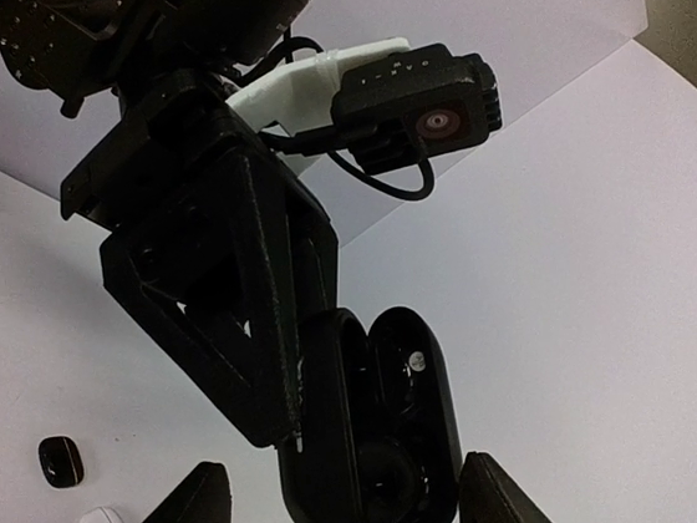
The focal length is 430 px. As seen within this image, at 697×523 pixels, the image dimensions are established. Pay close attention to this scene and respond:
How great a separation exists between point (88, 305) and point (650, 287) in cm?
76.4

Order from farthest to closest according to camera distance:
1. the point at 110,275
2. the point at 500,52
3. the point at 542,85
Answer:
1. the point at 542,85
2. the point at 500,52
3. the point at 110,275

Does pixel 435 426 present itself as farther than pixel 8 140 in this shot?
No

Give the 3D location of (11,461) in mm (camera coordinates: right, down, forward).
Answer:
(-325, 193, 293)

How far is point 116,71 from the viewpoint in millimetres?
175

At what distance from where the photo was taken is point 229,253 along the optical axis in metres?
0.123

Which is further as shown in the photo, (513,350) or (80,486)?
(513,350)

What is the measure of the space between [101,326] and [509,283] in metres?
0.590

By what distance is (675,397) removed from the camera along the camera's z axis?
0.428 meters

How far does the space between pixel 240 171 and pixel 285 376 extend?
0.057 m

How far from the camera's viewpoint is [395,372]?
119mm

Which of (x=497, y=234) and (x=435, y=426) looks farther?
(x=497, y=234)

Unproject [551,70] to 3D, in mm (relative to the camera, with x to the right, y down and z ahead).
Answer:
(362, -339, 652)

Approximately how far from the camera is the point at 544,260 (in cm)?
60.9

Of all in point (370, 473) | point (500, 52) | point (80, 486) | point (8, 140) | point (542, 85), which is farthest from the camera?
point (542, 85)

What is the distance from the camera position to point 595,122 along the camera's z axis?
2.057 ft

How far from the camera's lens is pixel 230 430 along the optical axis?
1.887ft

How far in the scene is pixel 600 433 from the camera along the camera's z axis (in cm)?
47.3

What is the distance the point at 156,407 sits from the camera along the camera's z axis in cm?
49.1

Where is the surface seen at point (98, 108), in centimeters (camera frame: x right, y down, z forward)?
(-32.7, -20.2, 47.4)

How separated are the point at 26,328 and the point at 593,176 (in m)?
0.817

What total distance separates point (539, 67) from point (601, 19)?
0.160 m

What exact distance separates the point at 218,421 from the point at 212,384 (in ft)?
1.705
